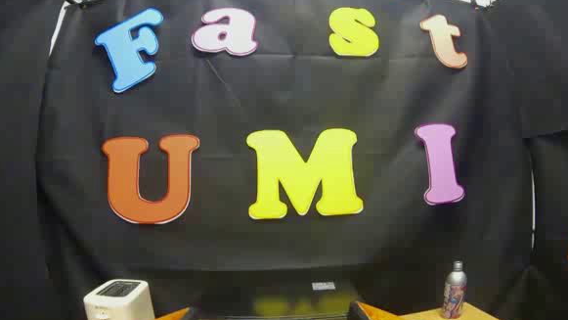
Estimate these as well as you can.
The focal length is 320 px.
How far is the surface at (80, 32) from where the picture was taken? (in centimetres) 89.2 centimetres
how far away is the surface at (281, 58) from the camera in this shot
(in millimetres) 953 millimetres
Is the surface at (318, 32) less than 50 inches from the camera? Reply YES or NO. YES
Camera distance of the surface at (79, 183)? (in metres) 0.807 metres
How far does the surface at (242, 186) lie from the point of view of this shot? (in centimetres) 86.6 centimetres
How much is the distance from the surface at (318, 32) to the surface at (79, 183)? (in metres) 0.946 metres
